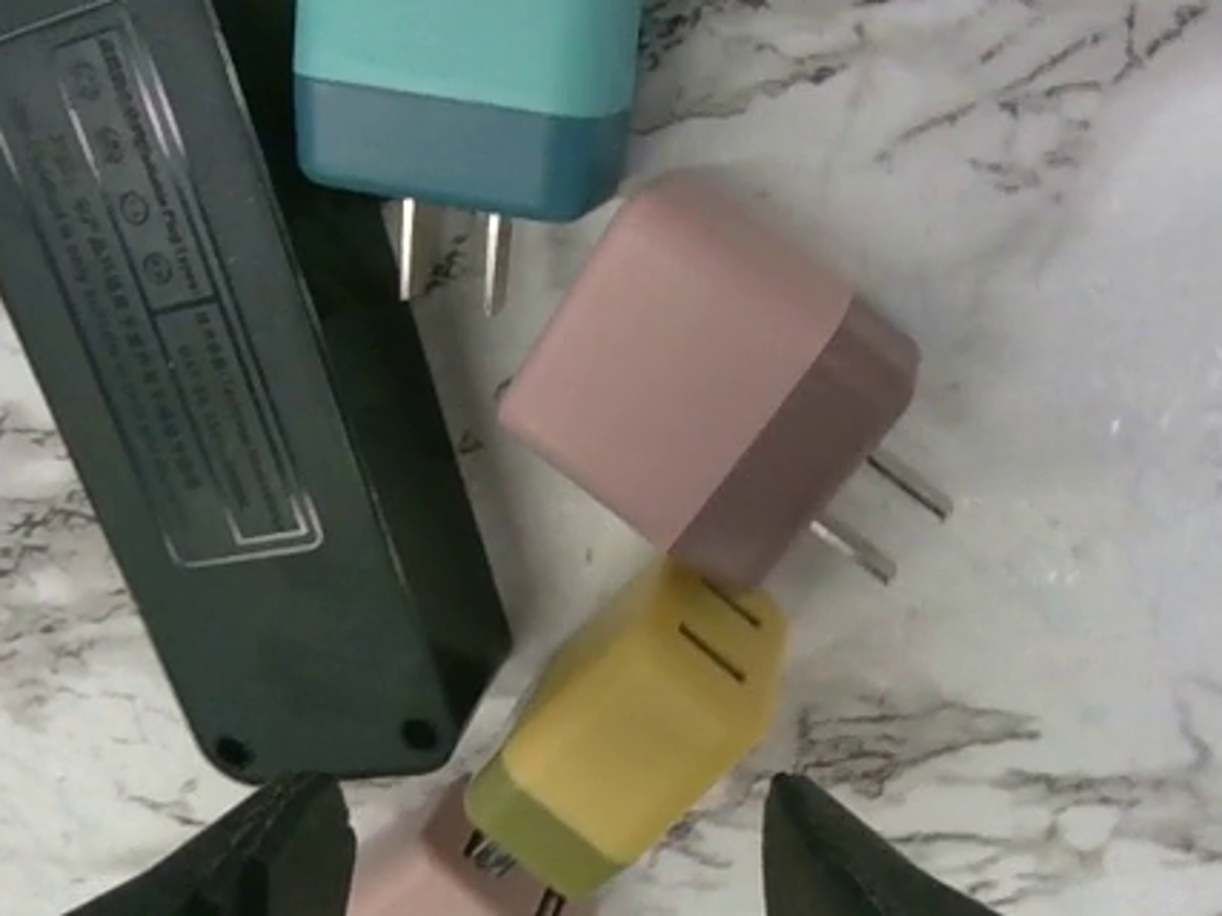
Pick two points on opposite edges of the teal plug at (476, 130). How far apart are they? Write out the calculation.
Actual size ≈ 4.3 cm
Edge pixels: (299, 130), (628, 130)
Size in pixels = 628 - 299 = 329 px
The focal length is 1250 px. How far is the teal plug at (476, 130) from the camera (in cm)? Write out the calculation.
Depth = focal length × actual size / size in pixels = 1250 × 4.3 / 329 = 16.3 cm
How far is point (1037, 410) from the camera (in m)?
0.182
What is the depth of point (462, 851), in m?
0.226
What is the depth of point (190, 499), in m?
0.188
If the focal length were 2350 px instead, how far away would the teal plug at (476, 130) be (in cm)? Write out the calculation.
Depth = focal length × actual size / size in pixels = 2350 × 4.3 / 329 = 30.7 cm
